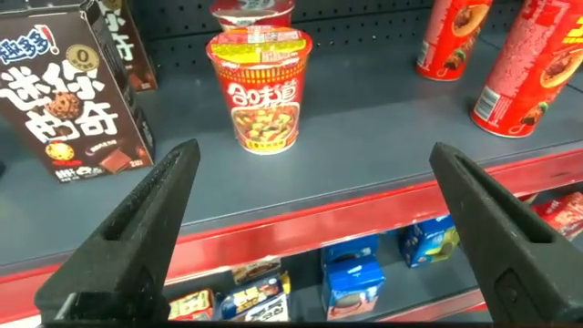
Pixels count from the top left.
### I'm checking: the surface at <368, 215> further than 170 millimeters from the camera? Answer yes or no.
yes

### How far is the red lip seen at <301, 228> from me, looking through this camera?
271 millimeters

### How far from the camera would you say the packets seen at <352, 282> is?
518 millimeters

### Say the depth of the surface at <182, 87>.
423 millimeters

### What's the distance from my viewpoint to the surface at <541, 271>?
71 millimeters

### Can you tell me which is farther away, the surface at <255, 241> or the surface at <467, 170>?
the surface at <255, 241>

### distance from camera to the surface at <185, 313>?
507 millimeters

